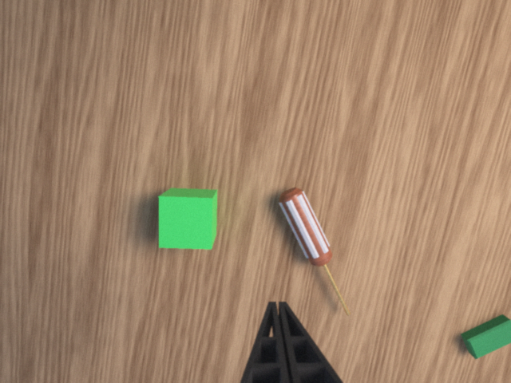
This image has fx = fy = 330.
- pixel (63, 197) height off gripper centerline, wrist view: 1.9cm up.
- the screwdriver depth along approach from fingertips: 12.9cm.
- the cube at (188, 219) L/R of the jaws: Left.
